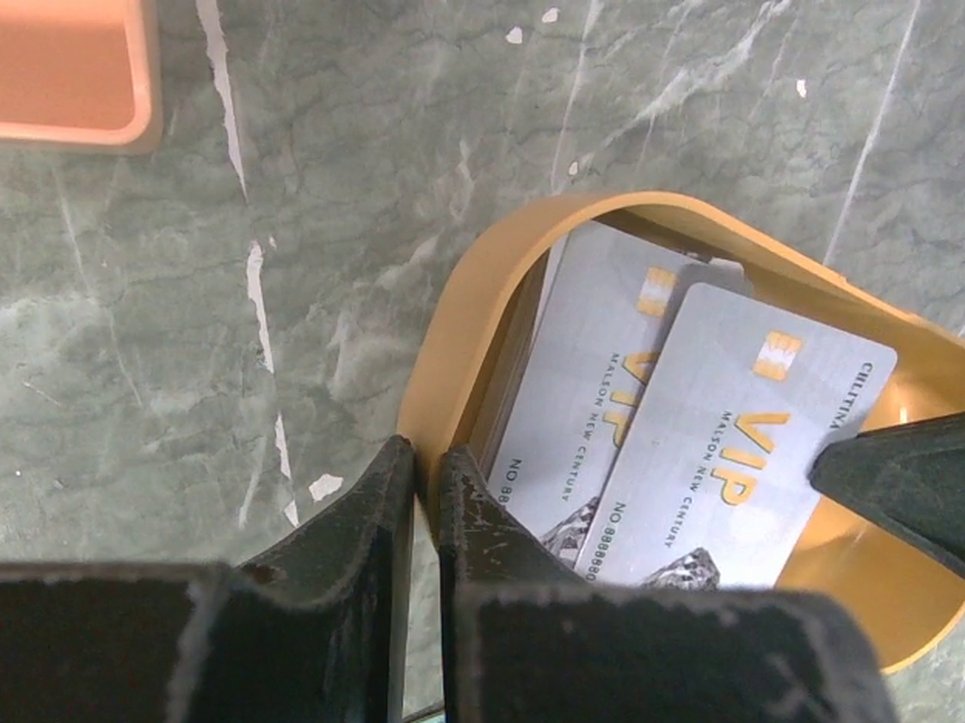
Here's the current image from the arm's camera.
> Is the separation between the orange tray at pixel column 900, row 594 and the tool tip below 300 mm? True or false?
true
